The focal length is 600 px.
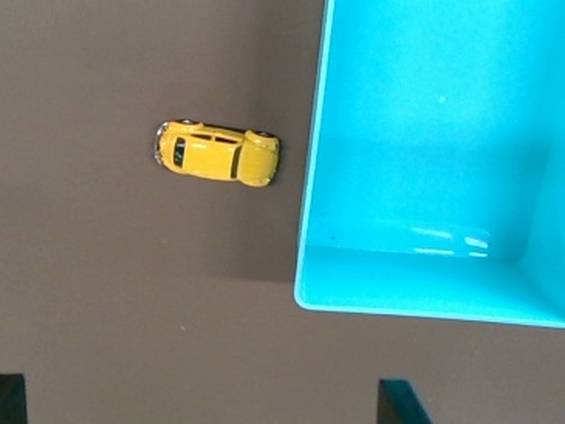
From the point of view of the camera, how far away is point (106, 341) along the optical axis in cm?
61.2

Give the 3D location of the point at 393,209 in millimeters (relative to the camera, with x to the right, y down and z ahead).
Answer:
(104, -3, 574)

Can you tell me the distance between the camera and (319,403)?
25.61 inches

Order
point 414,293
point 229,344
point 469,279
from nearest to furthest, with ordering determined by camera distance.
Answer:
point 414,293
point 469,279
point 229,344

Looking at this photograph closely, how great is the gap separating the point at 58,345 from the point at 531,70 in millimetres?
526

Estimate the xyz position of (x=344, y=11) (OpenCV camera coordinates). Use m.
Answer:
(0.053, -0.171, 0.505)

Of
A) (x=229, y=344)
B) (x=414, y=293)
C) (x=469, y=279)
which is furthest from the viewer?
(x=229, y=344)

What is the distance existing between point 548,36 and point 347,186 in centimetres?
21.6

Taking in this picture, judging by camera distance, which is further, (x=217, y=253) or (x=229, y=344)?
(x=229, y=344)

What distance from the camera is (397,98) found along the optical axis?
1.753ft

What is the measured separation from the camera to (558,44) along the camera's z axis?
20.53 inches

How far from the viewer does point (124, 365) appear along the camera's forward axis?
0.623 metres

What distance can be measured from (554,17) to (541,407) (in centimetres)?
40.5

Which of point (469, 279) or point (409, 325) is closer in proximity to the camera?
point (469, 279)

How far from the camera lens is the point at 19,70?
50.8 centimetres

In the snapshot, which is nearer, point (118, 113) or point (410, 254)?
point (118, 113)

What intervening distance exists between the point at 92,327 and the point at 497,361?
41.7 cm

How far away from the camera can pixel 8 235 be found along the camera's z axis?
0.564 m

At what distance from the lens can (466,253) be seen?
59.1 centimetres

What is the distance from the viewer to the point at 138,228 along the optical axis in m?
0.569

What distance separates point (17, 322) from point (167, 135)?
0.259 meters

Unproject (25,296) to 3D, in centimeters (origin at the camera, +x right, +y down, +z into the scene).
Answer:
(-25.7, 8.4, 58.9)

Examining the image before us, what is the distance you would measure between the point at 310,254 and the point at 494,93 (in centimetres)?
22.1
